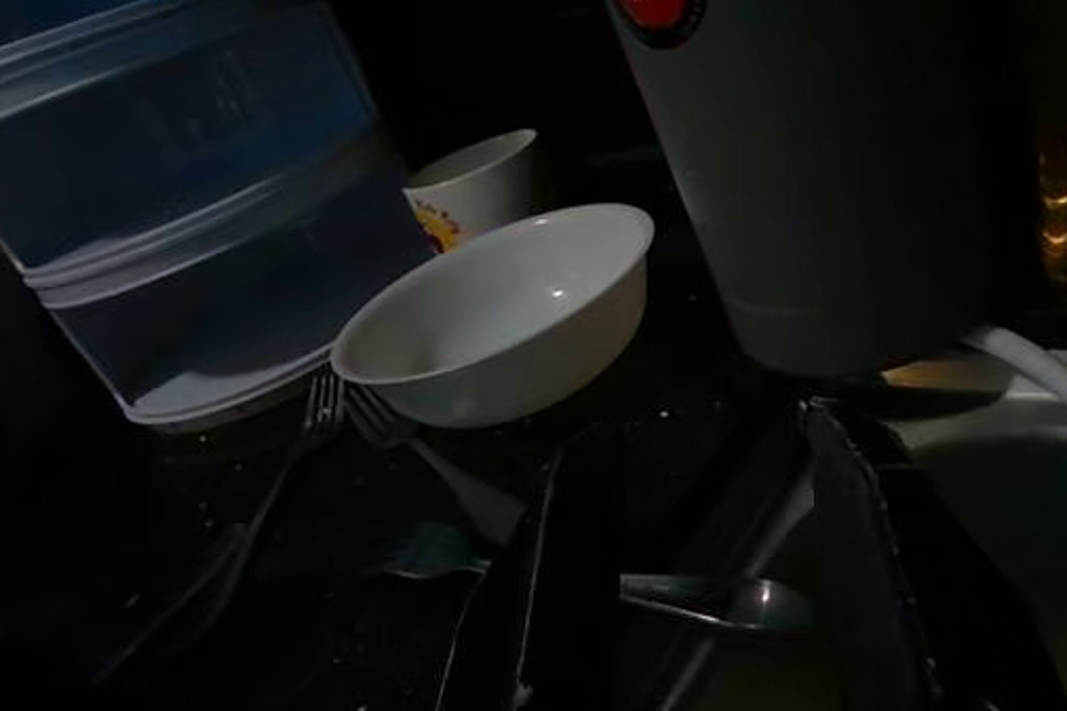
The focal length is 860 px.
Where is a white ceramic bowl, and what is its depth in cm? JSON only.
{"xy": [513, 309], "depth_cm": 43.6}
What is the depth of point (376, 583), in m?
0.298
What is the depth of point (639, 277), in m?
0.360
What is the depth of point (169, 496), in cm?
42.3
